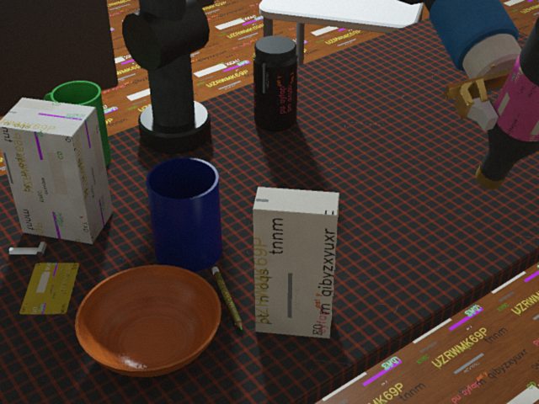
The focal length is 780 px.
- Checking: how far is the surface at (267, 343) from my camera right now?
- That's 86 centimetres.
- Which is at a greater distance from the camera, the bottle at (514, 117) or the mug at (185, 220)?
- The mug is more distant.
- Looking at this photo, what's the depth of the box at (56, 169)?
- 93 centimetres, roughly.
